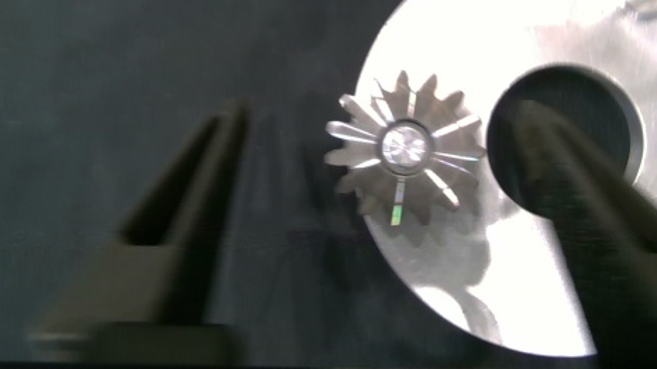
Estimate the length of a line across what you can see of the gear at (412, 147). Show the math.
Physical size ≈ 4.2 cm
Opposite edges: (345, 175), (480, 121)
Size in the image = sqrt((480 - 345)^2 + (175 - 121)^2) = 145 px
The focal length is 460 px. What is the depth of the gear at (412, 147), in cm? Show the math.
Distance from the camera = focal length * physical size / size in the image = 460 * 4.2 / 145 = 13.3 cm
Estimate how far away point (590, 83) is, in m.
0.146
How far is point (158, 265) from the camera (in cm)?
7.3
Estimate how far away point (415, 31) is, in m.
0.143
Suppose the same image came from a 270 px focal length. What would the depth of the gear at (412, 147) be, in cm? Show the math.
Distance from the camera = focal length * physical size / size in the image = 270 * 4.2 / 145 = 7.8 cm
